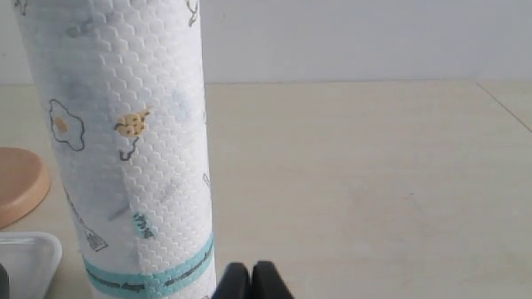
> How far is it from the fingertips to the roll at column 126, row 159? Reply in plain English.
112 millimetres.
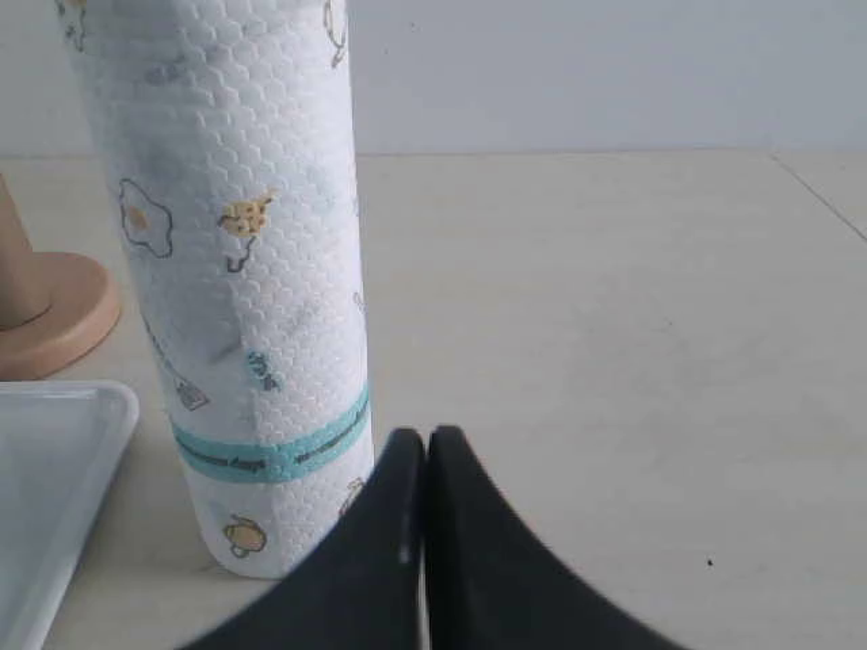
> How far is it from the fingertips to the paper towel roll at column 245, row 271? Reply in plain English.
112 millimetres.
